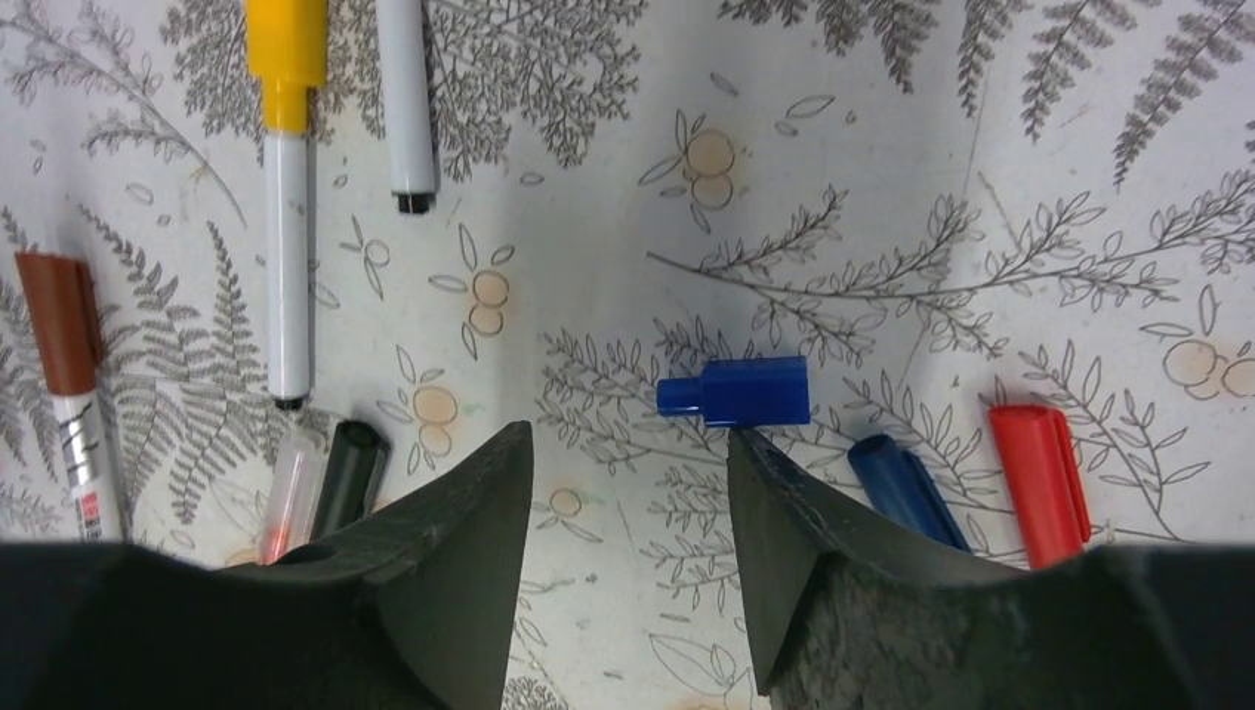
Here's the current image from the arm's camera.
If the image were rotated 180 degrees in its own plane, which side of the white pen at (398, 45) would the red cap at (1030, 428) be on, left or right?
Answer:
left
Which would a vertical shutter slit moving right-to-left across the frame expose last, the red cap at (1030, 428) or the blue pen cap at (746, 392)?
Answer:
the blue pen cap
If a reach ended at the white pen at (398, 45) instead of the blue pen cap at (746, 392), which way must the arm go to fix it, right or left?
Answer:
right
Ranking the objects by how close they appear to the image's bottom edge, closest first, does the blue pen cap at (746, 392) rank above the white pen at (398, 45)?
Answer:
yes
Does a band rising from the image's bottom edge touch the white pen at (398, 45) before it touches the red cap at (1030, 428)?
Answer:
no
